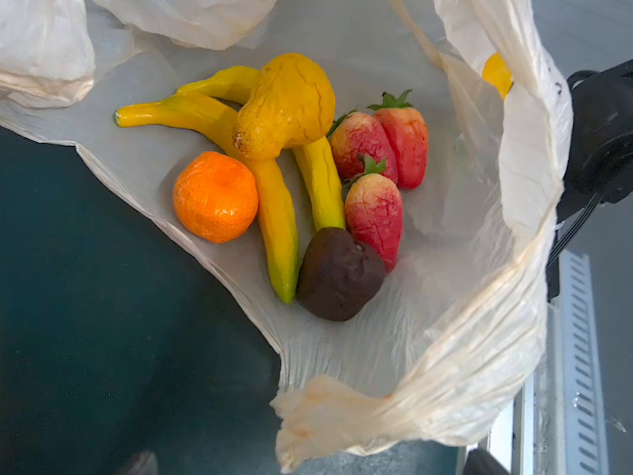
Q1. Which direction, left or right from the camera's perspective, does the dark fruit near 340,278 travel if someone pushes it directly away from the orange near 214,187?
A1. right

Q2. Hooking the orange near 214,187 and towing it rightward across the picture would take it which way, away from the centre or toward the centre?
A2. toward the centre

